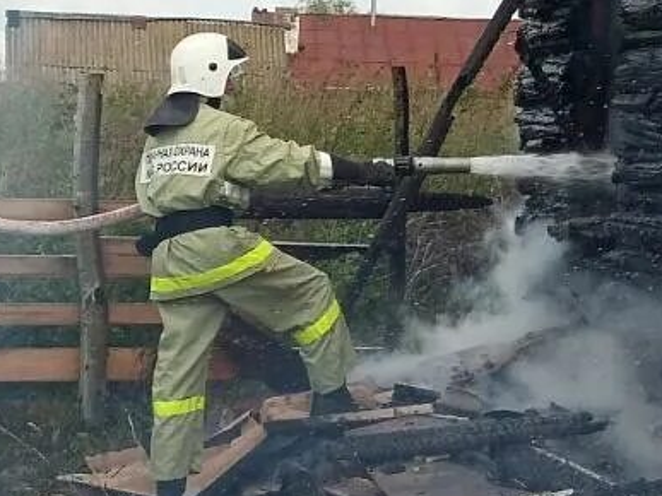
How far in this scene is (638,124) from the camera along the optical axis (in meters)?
7.27

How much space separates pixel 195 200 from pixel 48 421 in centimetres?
239

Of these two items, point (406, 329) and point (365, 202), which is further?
point (406, 329)

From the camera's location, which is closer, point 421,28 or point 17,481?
point 17,481

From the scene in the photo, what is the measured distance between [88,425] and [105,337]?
1.87ft

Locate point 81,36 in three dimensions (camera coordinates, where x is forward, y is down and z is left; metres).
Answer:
(32.67, -5.28, 6.19)

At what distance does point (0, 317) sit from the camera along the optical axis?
8835 millimetres

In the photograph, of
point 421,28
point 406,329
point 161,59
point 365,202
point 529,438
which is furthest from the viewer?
point 421,28

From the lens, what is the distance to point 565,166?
8577mm

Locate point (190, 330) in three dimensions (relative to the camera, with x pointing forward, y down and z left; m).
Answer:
(7.23, 0.44, 0.75)

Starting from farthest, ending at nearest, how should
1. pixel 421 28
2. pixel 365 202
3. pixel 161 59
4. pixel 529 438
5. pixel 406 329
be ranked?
1. pixel 421 28
2. pixel 161 59
3. pixel 406 329
4. pixel 365 202
5. pixel 529 438

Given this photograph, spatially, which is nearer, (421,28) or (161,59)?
(161,59)

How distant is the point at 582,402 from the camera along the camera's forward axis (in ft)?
25.4

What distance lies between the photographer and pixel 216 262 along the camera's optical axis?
7141 millimetres

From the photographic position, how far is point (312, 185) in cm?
759

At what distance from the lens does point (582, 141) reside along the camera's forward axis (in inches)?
350

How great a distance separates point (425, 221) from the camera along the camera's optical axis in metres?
11.5

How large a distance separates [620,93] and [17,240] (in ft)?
14.1

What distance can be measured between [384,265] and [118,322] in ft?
8.26

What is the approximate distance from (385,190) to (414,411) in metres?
2.17

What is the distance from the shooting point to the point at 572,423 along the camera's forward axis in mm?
6921

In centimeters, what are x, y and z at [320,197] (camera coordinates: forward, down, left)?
(875, -34, 6)

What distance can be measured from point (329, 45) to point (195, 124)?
29.5 meters
